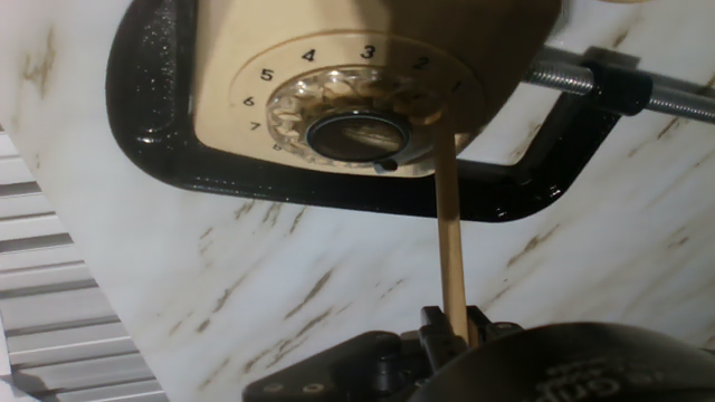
**Estimate depth: the spot at x=26, y=383. Say it as you would aloud.**
forty-four centimetres

**Need the farther of the spot at x=480, y=158 and the spot at x=521, y=32 from the camera.**
the spot at x=480, y=158

**The spot at x=130, y=195 closer than the spot at x=365, y=166? True or false?**
false

**The spot at x=550, y=173 and the spot at x=211, y=152: which one is nearer to the camera?**
the spot at x=211, y=152

**Please estimate how far the spot at x=211, y=152 lies from the spot at x=26, y=383. Say it as you would aloud.**
thirty-one centimetres

